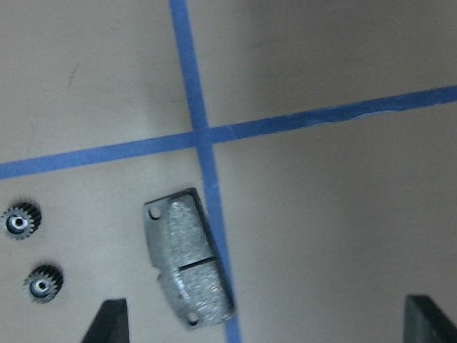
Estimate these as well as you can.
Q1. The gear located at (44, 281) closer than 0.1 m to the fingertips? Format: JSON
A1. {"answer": false}

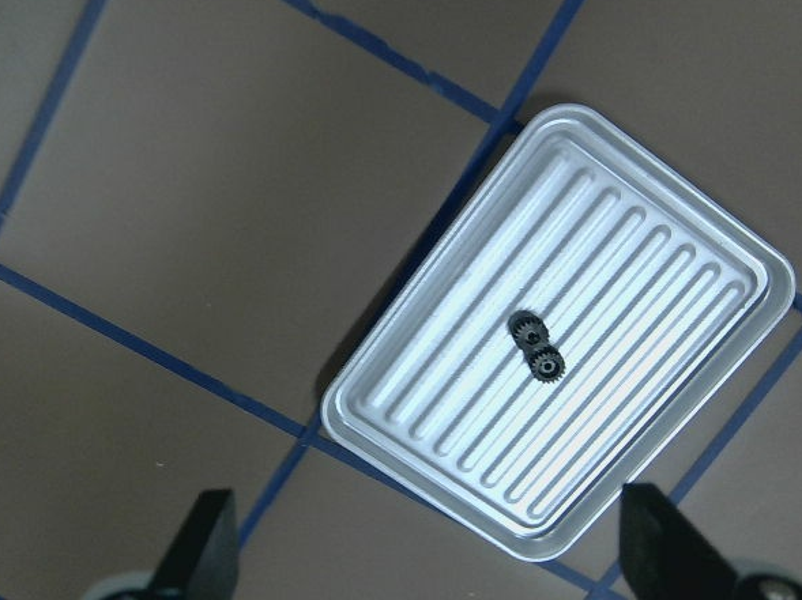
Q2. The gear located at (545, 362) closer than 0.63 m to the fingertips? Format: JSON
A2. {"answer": true}

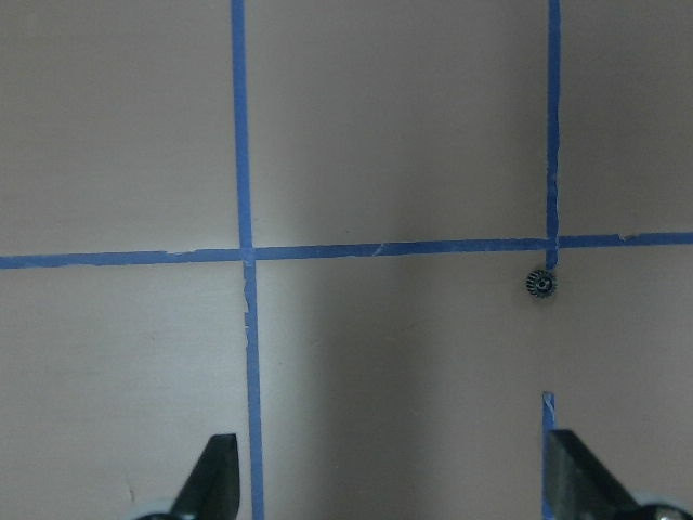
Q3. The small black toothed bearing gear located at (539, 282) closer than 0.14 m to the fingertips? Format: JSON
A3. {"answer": false}

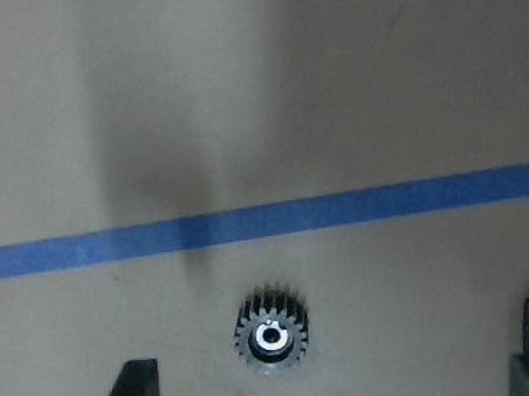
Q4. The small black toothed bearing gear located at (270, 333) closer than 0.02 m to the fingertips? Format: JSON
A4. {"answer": false}

